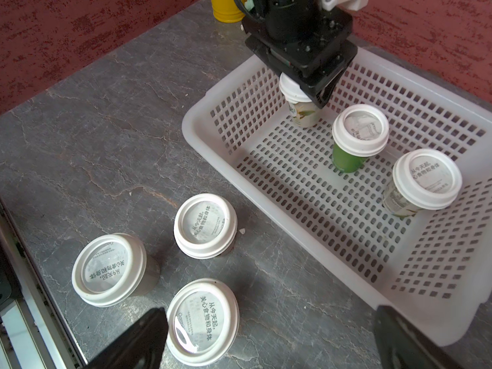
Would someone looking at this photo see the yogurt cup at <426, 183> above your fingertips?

yes

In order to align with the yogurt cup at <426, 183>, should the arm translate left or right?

right

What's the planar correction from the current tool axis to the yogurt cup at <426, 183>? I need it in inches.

7.5 inches right, then 0.8 inches down

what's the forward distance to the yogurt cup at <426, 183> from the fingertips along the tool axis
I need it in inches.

7.3 inches

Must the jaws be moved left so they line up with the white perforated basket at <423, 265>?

no

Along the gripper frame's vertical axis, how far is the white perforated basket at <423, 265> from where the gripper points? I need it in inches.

3.7 inches down

